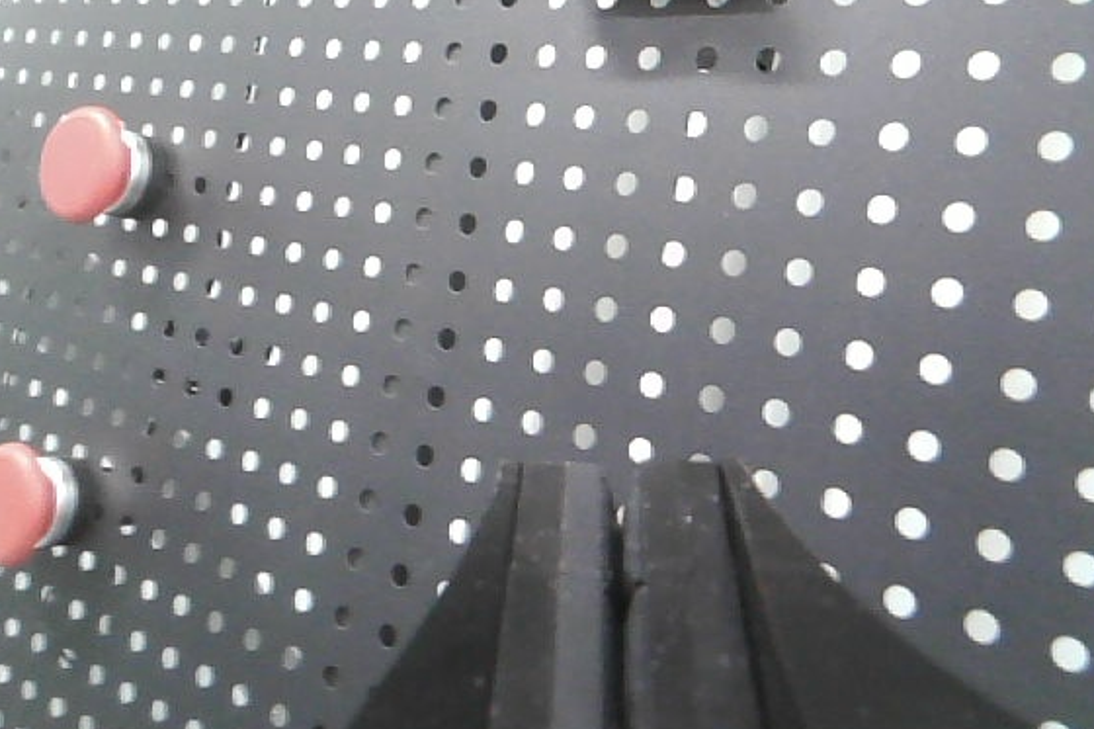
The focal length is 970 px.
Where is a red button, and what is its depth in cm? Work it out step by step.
Pixel: (86, 159)
Edges: (85, 108), (85, 221)
Apparent size = 221 - 108 = 113 px
Real size ≈ 3.7 cm
Distance from the camera = focal length · real size / apparent size = 970 · 3.7 / 113 = 31.8 cm
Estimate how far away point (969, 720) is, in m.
0.06
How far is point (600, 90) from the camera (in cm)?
24.6
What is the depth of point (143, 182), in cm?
31.5
